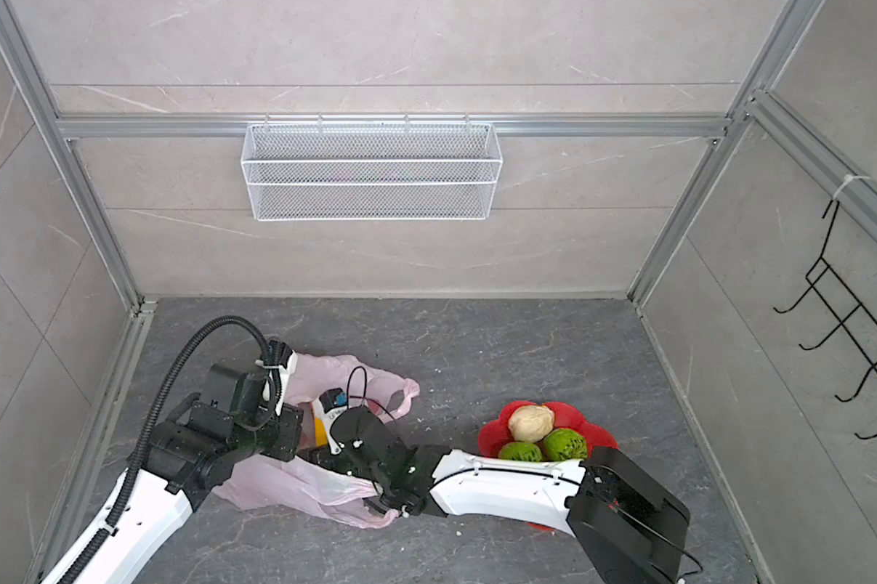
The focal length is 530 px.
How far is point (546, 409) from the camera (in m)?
0.958
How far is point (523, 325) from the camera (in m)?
1.189
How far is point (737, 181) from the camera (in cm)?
98.0
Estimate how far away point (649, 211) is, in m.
1.096
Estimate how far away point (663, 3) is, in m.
0.807
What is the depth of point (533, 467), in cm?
55.4
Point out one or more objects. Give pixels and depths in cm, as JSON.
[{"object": "white wire mesh basket", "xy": [283, 181], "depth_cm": 95.5}]
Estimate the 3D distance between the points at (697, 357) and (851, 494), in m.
0.391
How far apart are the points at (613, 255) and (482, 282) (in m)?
0.291
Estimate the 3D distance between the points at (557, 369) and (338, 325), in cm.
48.0
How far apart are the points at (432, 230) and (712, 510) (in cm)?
73.5
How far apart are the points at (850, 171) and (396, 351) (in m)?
0.767
